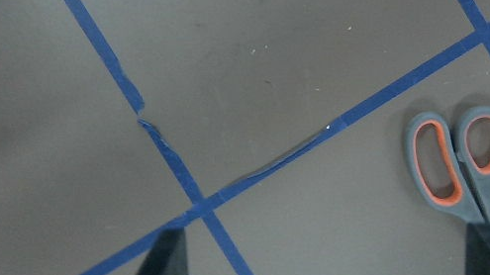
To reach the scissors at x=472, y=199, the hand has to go right.
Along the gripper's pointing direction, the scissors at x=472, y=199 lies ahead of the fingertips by 16.5 cm.
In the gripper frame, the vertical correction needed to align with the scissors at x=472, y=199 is 5.2 cm down.
